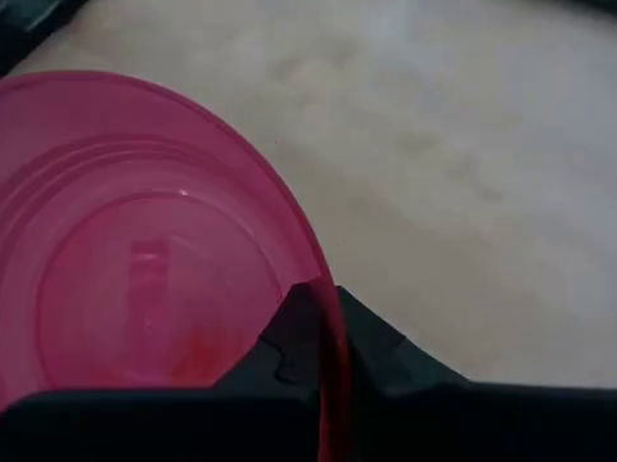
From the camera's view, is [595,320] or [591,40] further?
[591,40]

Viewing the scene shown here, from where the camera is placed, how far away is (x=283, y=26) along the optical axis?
47.0 centimetres

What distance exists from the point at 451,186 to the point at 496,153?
48mm

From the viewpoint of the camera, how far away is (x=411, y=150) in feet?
1.223

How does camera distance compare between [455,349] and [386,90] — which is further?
[386,90]

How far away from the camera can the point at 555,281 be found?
30.7 centimetres

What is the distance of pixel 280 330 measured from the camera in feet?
0.255

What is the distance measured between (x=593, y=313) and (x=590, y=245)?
0.165 ft

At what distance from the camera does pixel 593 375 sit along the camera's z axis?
0.280m

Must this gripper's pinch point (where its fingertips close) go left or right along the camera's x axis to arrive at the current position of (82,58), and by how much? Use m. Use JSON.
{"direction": "left", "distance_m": 0.295}

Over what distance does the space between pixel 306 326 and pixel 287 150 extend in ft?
1.086

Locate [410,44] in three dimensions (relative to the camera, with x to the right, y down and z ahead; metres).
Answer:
(0.101, -0.187, 0.424)

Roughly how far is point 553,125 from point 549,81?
0.155ft

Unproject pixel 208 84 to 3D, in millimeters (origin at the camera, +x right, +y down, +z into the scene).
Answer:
(-111, -162, 454)

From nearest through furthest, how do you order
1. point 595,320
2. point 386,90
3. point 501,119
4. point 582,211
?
point 595,320
point 582,211
point 501,119
point 386,90

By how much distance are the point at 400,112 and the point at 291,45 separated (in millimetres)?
153

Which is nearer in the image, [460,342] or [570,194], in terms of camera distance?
[460,342]

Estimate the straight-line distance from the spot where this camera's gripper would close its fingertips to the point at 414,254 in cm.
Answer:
23.7

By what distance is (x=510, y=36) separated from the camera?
0.405m

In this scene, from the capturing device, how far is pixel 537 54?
392mm

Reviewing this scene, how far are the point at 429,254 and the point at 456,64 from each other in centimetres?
19.5

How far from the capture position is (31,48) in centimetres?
54.4

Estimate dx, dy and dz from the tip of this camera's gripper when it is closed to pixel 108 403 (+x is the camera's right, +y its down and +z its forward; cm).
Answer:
(-2.0, -0.4, -7.5)

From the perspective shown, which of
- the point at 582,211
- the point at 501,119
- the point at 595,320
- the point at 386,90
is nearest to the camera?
the point at 595,320

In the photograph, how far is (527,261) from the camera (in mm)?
317

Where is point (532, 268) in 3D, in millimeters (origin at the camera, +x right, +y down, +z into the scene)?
(162, 28, 314)

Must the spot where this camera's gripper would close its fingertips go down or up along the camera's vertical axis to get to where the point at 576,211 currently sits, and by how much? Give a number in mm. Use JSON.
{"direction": "up", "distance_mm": 34}
